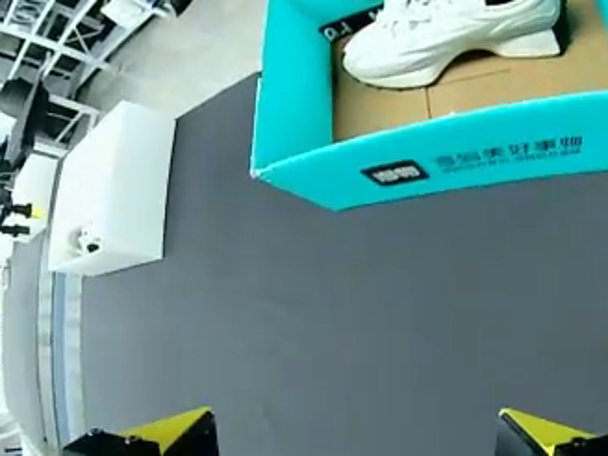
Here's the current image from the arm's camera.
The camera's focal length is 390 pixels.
1. Is the spot at pixel (525, 82) nearer than 20 cm to the camera or not? Write 1 for yes and 0 for no.
0
2. Estimate the camera's range to the spot at pixel (382, 160). (Unit: cm) Just the number.
35.1
3. What's nearer the camera in this picture, the spot at pixel (141, 45) or the spot at pixel (240, 102)?
spot at pixel (240, 102)
4. farther from camera: the spot at pixel (136, 416) than the spot at pixel (516, 327)? Write 1 for yes and 0 for no.
1
5. Give me the depth of the spot at pixel (340, 221). (Unit: cm) Just the number.
50.6
